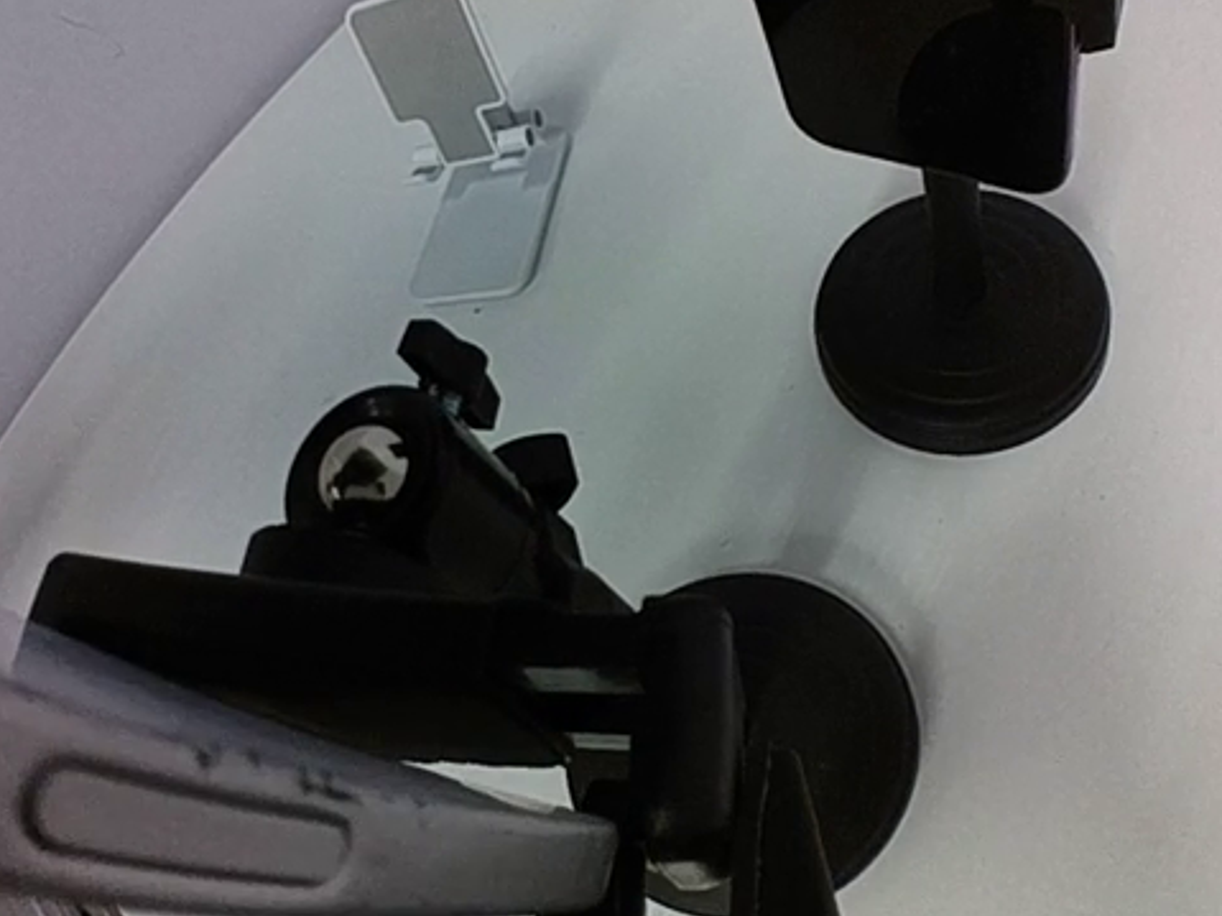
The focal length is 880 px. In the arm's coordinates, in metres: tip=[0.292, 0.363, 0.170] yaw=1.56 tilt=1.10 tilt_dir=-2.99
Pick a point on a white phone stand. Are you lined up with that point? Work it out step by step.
White phone stand: at (498, 159)
Spot straight below the gripper: (647, 813)
Offset right in the image ≈ -0.122 m
Offset up in the image ≈ 0.316 m
Image right, in the arm's axes = (cos(yaw), sin(yaw)) = (cos(1.56), sin(1.56)) = (0.011, 1.000)
Image up, in the arm's axes = (-sin(yaw), cos(yaw)) = (-1.000, 0.011)
Move = offset right × image right + offset up × image up = -0.122 × (0.011, 1.000) + 0.316 × (-1.000, 0.011) = (-0.317, -0.119) m
New position = tip + move = (0.292, 0.363) + (-0.317, -0.119) = (-0.025, 0.244) m
Distance to move = √((-0.317)² + (-0.119)²) = 0.339 m
Lined up (within 0.02 m)? 0.339 ≥ 0.02, so no
